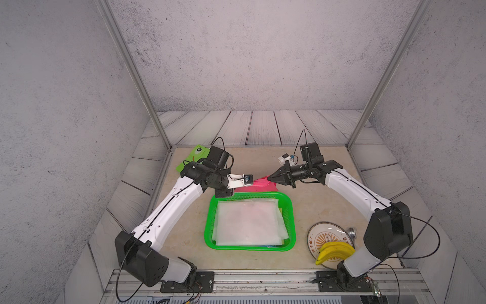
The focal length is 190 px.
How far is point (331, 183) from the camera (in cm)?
59.5
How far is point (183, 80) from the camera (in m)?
0.945
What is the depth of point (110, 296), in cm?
72.5
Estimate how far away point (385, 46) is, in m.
0.831
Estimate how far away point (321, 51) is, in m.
0.850
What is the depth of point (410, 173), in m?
0.807
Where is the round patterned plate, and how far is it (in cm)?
(320, 233), 86.5 cm
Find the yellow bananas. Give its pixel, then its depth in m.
(330, 250), 0.753 m
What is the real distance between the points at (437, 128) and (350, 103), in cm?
42.6
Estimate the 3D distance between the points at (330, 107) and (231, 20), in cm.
66.1
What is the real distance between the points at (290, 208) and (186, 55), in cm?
83.2
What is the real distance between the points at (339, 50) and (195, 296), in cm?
117.0
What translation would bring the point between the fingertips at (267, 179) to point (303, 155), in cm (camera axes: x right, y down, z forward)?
12.6, -9.6, -7.0
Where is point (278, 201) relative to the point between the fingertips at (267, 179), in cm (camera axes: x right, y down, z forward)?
6.1, 11.4, 12.2
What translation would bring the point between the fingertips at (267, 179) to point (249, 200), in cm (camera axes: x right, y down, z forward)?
-7.4, 11.3, 12.9
